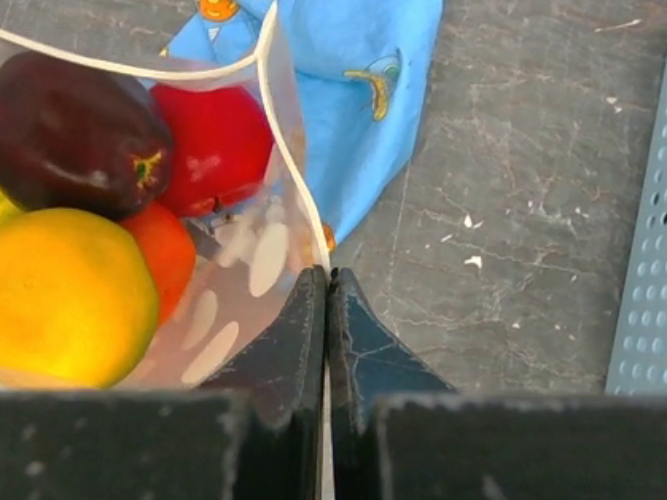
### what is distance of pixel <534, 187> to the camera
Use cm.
39.3 centimetres.

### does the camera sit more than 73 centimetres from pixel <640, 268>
No.

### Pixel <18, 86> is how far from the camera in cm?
22.2 centimetres.

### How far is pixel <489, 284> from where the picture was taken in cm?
38.6 centimetres.

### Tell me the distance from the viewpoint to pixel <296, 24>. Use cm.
36.1 centimetres.

